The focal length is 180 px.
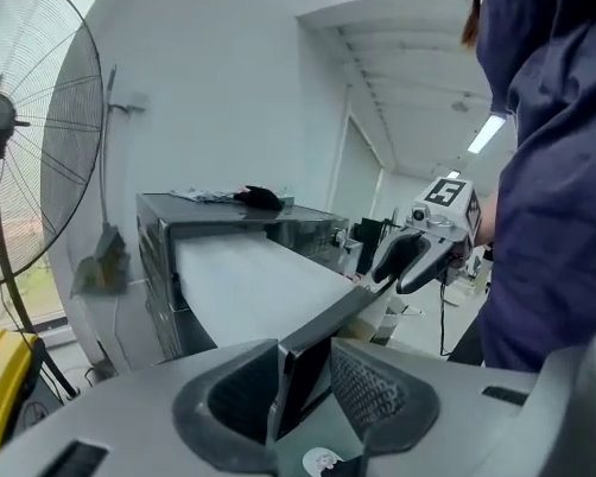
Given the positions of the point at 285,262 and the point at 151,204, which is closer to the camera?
the point at 285,262

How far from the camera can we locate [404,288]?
0.646 feet

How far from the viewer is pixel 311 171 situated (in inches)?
73.28

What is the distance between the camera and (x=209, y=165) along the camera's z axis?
935mm

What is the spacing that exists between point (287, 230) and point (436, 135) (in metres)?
4.256

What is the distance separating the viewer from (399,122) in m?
2.926

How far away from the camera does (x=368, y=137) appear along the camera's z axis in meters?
3.251

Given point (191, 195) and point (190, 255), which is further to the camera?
point (191, 195)

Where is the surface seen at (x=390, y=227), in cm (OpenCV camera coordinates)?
(200.0, -26.5, 365.6)

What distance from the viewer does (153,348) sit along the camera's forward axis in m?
0.631

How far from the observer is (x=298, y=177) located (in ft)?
5.550

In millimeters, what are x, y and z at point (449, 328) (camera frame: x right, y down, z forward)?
(2085, 1207, 1842)

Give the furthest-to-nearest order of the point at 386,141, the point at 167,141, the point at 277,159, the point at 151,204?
the point at 386,141 → the point at 277,159 → the point at 167,141 → the point at 151,204

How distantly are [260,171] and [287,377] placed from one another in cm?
133.7

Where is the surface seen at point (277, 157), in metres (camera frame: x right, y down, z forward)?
(-0.166, -0.648, 1.370)

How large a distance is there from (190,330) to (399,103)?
3.639 m

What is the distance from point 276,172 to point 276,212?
3.535 feet

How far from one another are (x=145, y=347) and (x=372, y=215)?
584.2 cm

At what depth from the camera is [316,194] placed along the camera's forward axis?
2084mm

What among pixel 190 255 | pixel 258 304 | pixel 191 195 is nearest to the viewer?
pixel 258 304

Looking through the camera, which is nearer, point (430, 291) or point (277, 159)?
point (277, 159)

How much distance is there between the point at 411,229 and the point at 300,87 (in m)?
1.679

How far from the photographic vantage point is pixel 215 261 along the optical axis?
20.3 centimetres
